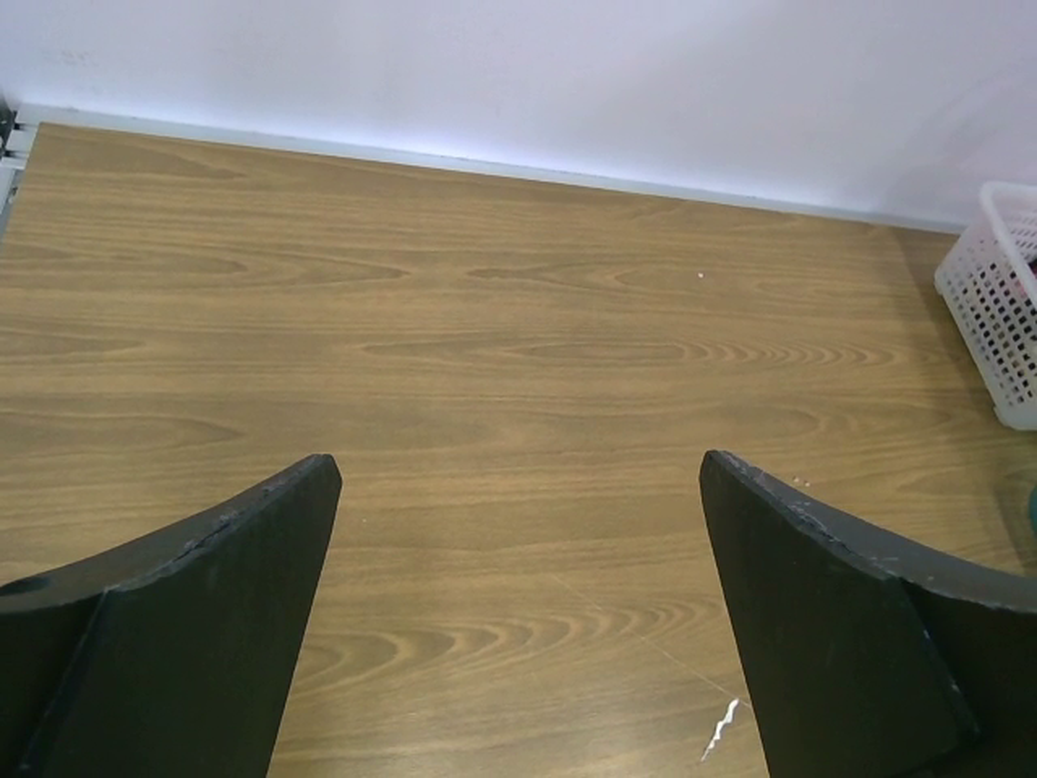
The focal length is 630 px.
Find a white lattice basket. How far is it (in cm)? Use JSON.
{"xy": [984, 279], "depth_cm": 61.8}
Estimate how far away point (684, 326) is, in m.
0.567
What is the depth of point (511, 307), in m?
0.526
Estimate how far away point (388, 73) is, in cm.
51.9
